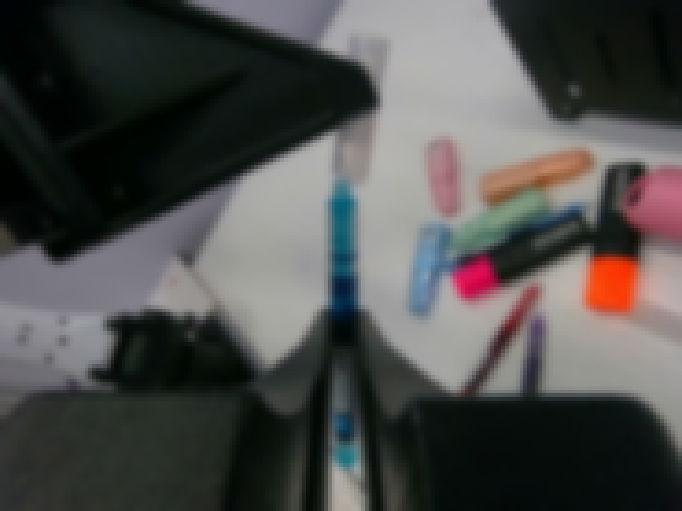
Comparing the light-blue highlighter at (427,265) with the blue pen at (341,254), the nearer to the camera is the blue pen.
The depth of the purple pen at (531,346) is 291 mm.
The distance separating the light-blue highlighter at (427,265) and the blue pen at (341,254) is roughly 245 mm.
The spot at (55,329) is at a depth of 380 mm.
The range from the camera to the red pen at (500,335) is 309 mm.
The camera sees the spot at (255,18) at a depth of 653 mm.
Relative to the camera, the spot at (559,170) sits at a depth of 320 mm.
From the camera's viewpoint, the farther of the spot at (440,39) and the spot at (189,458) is the spot at (440,39).
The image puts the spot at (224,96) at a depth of 107 mm.
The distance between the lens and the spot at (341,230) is 129 mm.
